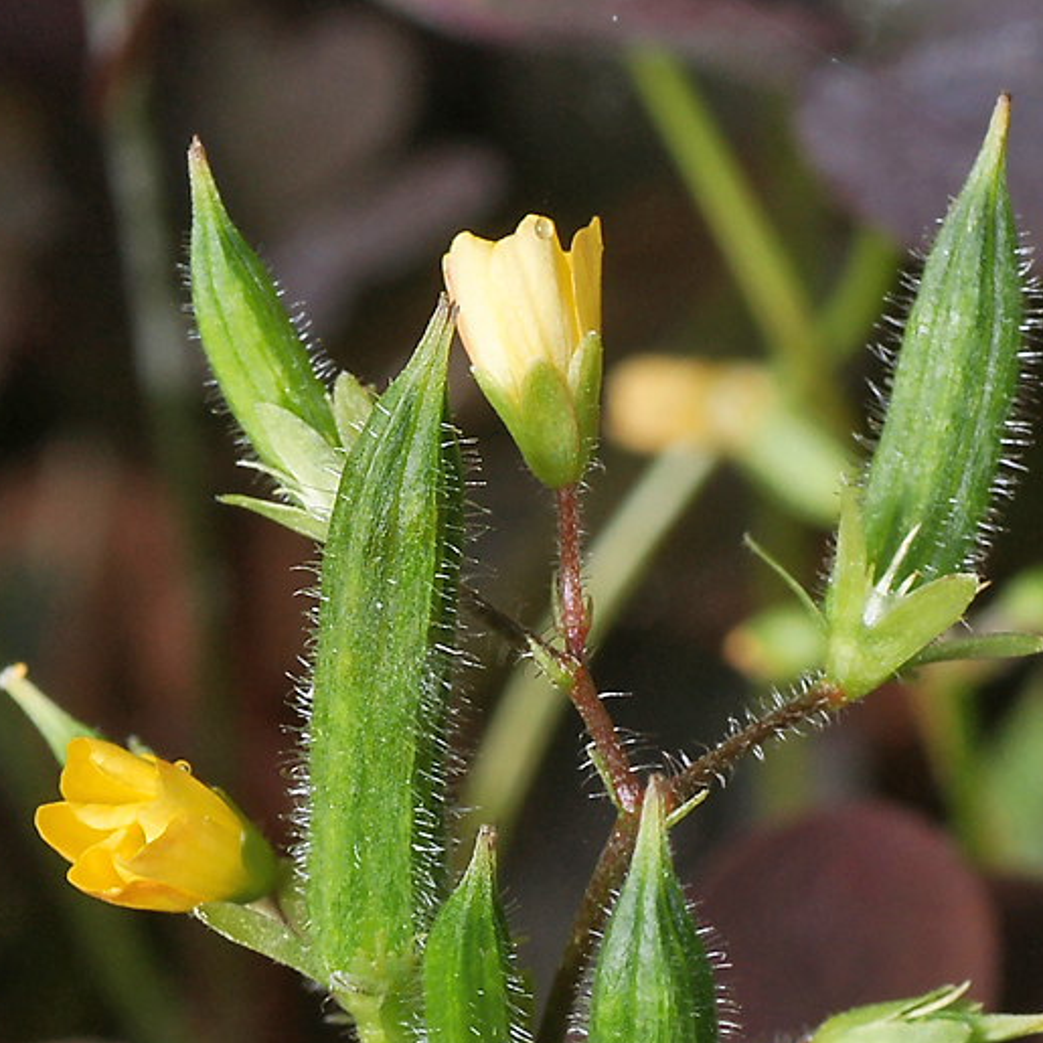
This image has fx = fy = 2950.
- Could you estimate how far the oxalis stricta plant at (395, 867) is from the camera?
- Measured from the camera, the oxalis stricta plant at (395, 867) is 5.7 cm away.
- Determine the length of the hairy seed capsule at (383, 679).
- The real-world length of the hairy seed capsule at (383, 679) comes to approximately 1.3 cm.
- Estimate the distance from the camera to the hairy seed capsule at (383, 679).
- Relative to the camera, the hairy seed capsule at (383, 679) sits at a depth of 5.6 cm.
